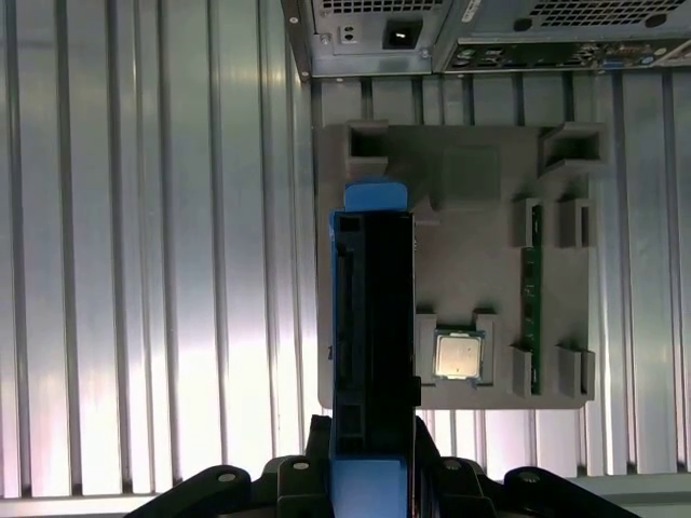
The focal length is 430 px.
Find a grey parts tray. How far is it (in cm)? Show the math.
Pixel: (461, 248)
Edge pixels: (458, 408), (461, 127)
Span in the image = √((461 − 458)² + (408 − 127)²) = 281 px
True span ≈ 21.6 cm
Depth = focal length × true span / span in the image = 430 × 21.6 / 281 = 33.1 cm
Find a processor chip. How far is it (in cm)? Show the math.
Pixel: (459, 350)
Edge pixels: (457, 378), (459, 332)
Span in the image = √((459 − 457)² + (378 − 332)²) = 46 px
True span ≈ 3.3 cm
Depth = focal length × true span / span in the image = 430 × 3.3 / 46 = 30.8 cm
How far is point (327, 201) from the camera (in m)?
0.329
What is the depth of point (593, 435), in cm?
33.5
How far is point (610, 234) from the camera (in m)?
0.334
